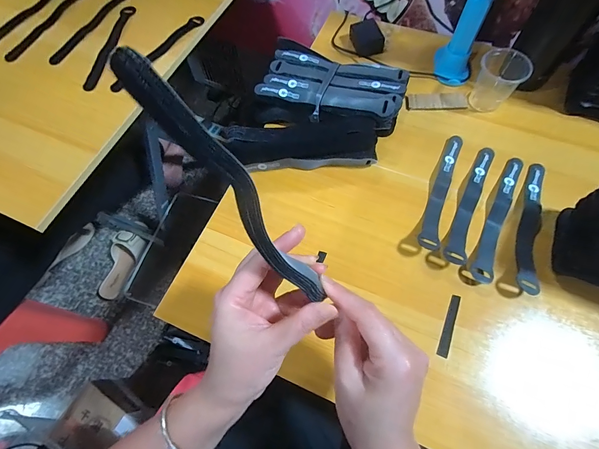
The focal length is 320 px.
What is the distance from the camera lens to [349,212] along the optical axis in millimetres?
431

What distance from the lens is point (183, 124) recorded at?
0.520 ft

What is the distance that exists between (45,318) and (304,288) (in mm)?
755

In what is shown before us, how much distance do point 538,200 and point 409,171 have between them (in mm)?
167

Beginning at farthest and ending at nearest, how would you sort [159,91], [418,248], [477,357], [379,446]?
[418,248], [477,357], [379,446], [159,91]

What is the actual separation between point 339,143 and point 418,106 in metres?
0.166

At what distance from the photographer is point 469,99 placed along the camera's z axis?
1.734 feet

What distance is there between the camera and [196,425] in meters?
0.235

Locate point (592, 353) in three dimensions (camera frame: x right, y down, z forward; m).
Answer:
(0.320, 0.140, 0.352)

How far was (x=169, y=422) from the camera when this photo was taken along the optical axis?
23.9 centimetres

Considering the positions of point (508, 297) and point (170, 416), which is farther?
point (508, 297)

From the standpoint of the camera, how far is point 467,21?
0.488 metres

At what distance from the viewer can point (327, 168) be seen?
458 mm

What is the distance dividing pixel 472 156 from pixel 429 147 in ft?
0.196

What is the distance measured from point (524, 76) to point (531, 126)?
90mm

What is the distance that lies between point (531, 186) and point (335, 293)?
14.66 inches

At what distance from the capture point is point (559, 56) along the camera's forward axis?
0.488 meters

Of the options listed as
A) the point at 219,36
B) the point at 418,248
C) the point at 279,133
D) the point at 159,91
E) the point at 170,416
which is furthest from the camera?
the point at 219,36

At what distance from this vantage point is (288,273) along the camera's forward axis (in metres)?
0.225

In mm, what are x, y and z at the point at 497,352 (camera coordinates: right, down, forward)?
(217, 139, 353)

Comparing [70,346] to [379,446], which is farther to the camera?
[70,346]

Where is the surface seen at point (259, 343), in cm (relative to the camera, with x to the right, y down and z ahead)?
(-2.7, 8.3, 22.5)
